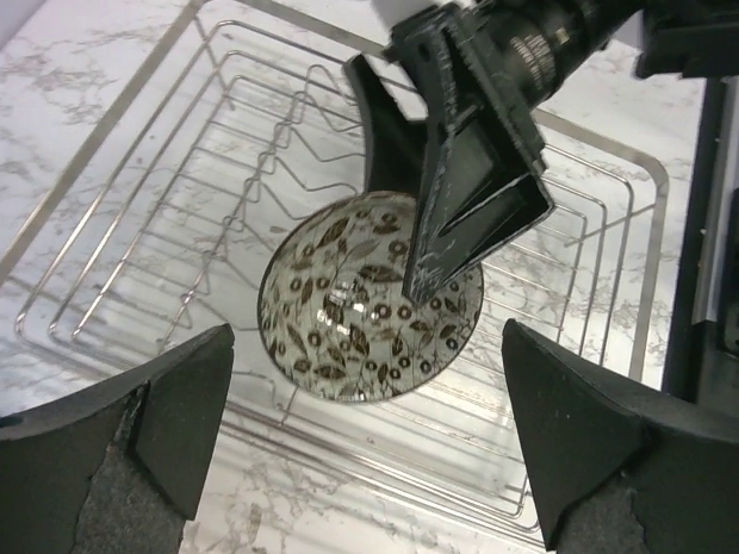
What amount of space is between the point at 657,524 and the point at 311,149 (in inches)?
17.02

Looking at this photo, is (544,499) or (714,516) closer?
(714,516)

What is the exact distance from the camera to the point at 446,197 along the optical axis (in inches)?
8.27

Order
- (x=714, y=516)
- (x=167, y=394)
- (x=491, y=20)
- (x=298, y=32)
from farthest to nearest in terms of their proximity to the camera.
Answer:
(x=298, y=32), (x=491, y=20), (x=167, y=394), (x=714, y=516)

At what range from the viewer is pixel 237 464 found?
359mm

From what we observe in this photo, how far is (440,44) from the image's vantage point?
0.587 feet

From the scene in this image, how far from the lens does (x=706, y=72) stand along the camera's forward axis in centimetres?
22.4

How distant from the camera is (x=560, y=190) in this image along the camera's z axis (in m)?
0.483

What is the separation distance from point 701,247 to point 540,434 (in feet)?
1.622

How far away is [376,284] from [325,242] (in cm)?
3.8

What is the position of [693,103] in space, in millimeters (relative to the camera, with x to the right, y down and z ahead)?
(386, -208, 549)

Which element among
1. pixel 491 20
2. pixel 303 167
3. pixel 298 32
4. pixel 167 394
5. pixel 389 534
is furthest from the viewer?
pixel 298 32

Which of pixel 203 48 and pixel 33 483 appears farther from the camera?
pixel 203 48

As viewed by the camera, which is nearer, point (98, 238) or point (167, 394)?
point (167, 394)

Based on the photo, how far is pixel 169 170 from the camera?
0.430 meters

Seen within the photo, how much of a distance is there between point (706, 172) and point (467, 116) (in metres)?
0.476

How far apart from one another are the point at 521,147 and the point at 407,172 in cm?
8.7

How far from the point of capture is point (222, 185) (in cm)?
43.2

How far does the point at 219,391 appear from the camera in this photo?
136mm

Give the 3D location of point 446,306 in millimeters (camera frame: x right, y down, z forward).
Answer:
(42, 16, 254)

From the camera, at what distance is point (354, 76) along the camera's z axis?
25.6cm

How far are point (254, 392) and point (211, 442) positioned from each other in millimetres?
258

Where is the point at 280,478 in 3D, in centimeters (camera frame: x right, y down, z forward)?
(-6.9, 15.6, 36.0)
